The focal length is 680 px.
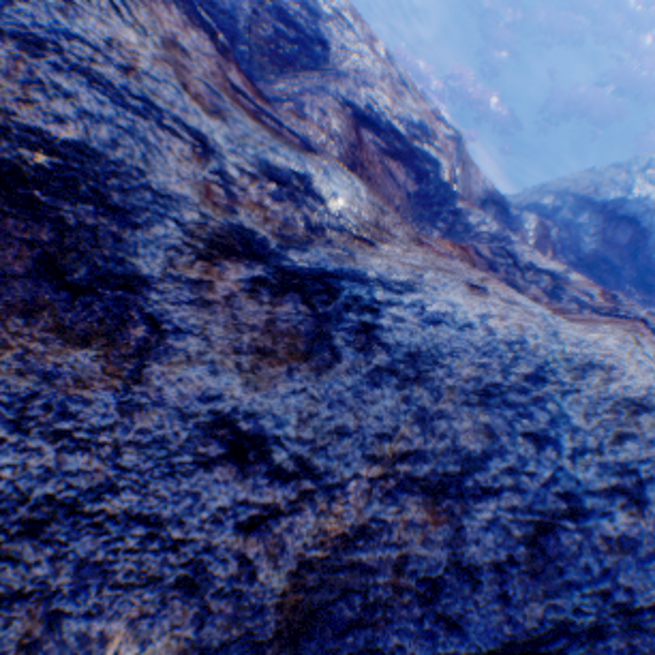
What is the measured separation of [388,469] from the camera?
2385 millimetres

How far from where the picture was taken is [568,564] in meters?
2.39

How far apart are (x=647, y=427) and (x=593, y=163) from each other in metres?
17.8

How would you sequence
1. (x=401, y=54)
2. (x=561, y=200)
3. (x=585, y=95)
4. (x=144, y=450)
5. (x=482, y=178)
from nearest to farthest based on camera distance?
(x=144, y=450), (x=482, y=178), (x=561, y=200), (x=401, y=54), (x=585, y=95)

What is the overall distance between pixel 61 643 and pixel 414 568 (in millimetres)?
1087

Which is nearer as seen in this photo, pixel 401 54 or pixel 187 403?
pixel 187 403

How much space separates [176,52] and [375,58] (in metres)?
2.50

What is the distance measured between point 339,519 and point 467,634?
1.90ft

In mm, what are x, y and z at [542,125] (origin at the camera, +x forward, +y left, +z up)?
(19083, -6154, 5726)

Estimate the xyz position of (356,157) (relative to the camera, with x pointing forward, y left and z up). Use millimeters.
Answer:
(4205, -193, 1042)

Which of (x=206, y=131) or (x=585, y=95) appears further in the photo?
(x=585, y=95)

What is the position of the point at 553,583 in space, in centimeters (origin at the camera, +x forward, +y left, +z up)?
(236, -81, -91)

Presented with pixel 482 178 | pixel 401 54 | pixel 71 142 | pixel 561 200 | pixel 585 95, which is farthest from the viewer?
pixel 585 95

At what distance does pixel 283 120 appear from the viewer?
143 inches

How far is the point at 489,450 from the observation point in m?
2.54

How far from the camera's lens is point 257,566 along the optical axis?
2080 millimetres

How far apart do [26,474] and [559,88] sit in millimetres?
20187

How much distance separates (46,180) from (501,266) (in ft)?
9.14

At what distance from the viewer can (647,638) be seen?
2.33 m

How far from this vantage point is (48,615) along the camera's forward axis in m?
1.79

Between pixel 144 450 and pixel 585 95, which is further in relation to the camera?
pixel 585 95

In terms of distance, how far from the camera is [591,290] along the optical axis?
439cm

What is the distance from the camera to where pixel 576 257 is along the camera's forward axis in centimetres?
710
